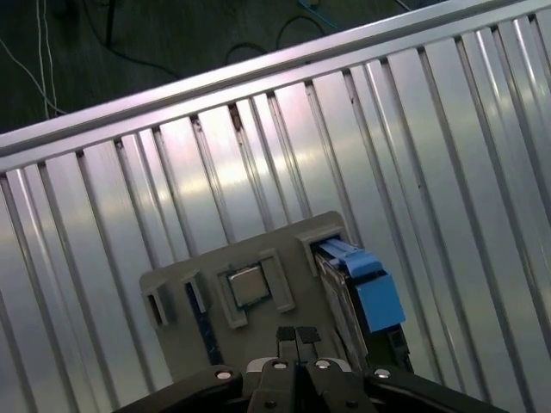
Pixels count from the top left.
1. Pixel <146, 67> closer than 300 cm to the lens?
Yes
2. Pixel <411, 304> and pixel <56, 73>: which of them is farther from the lens?
pixel <56, 73>
3. What's the distance between pixel <487, 220> and pixel <146, 67>, in centimetres? Number only.
116.9
4. What's the camera's distance to pixel <316, 206>, in centimetres? Number only.
34.2
5. Along the viewing direction, how far away is pixel <175, 85>, in centimetres? Number only.
33.9
6. Work out how far pixel <487, 220> is from the camera's viewpoint. Give it in centimetres. Number only.
34.4
7. Distance of pixel <198, 117> from the lens, in centimetres? Number only.
34.4
8. Estimate the real-world distance between pixel <56, 73> and pixel <198, 117>. Give it in centimetres. Number only.
113.3
